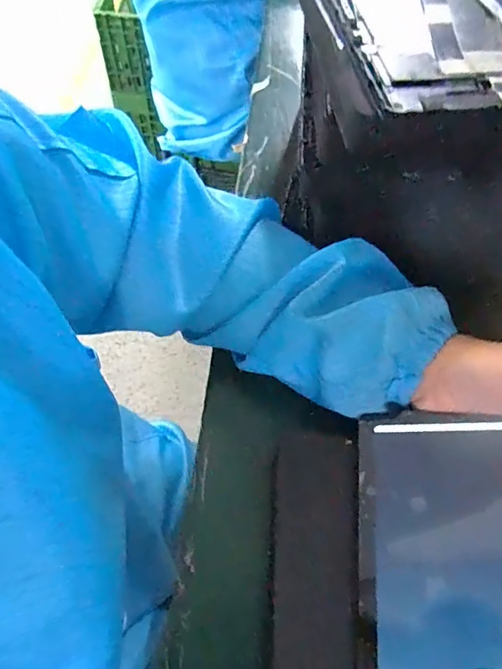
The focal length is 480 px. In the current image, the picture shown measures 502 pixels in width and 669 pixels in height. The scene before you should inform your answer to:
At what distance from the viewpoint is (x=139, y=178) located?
0.862ft

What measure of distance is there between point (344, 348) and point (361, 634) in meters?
0.137

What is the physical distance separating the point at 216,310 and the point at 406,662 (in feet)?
0.658

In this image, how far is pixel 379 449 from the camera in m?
0.258

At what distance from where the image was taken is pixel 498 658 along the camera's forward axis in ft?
0.643

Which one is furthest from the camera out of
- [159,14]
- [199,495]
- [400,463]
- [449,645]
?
[159,14]

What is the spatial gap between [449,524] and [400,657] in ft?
0.209

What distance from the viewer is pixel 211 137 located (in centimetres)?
90.2

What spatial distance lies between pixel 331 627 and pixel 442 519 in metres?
0.075

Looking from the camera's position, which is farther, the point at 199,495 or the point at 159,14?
the point at 159,14

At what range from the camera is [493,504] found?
8.87 inches

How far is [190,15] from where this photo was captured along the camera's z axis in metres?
0.739

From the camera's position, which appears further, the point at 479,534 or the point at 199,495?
the point at 199,495

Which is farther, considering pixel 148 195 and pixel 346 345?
pixel 148 195

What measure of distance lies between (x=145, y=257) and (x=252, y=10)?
624mm

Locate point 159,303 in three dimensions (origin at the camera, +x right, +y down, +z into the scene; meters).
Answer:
(-0.052, -0.017, 0.277)

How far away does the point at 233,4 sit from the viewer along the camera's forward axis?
71.4 cm

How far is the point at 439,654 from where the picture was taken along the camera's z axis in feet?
0.668

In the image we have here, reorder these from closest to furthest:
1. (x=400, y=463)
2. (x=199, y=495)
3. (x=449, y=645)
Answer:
1. (x=449, y=645)
2. (x=400, y=463)
3. (x=199, y=495)

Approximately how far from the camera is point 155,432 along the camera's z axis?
0.531 metres

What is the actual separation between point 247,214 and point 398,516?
18.8 cm

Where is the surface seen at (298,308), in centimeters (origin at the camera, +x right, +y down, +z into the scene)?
(2.6, -1.4, 25.9)

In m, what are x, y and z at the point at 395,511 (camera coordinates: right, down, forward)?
(0.074, 0.090, 0.238)
